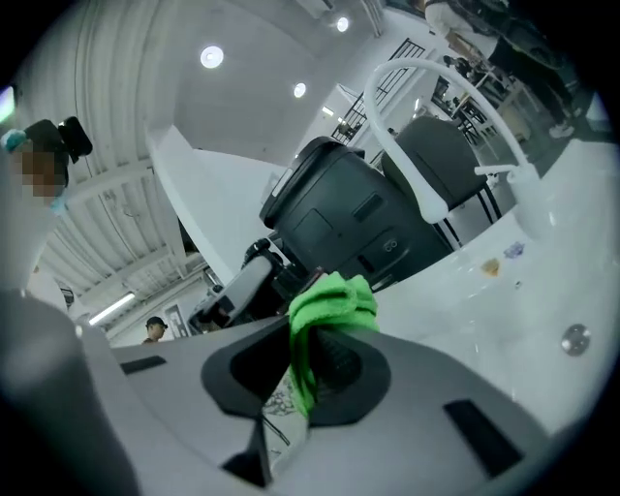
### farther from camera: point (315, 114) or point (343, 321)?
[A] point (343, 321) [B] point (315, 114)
B

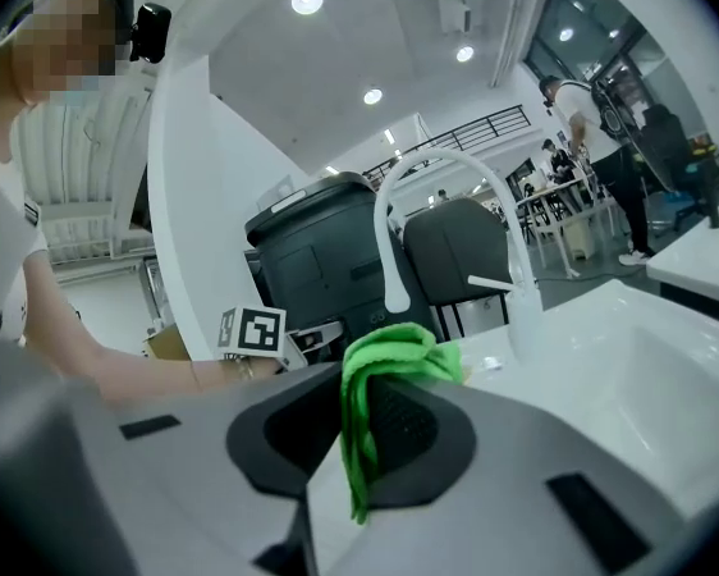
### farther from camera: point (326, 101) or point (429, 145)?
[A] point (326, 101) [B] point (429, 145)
B

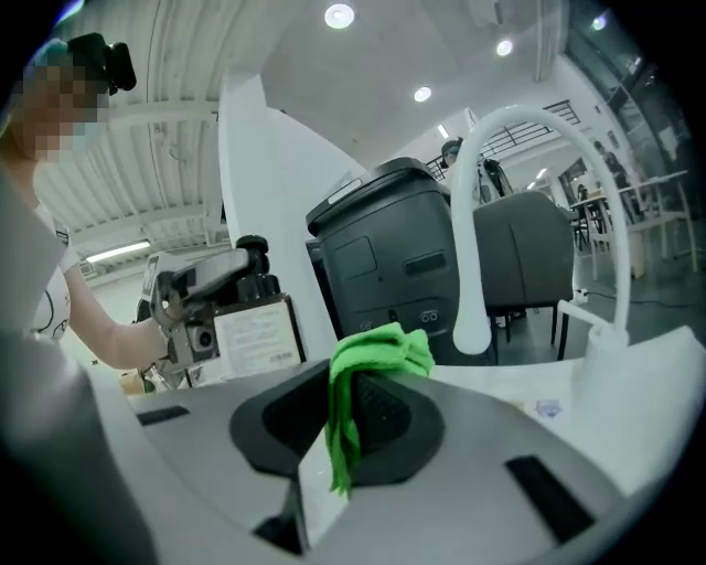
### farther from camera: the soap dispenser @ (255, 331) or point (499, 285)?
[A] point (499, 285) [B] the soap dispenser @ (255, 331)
A

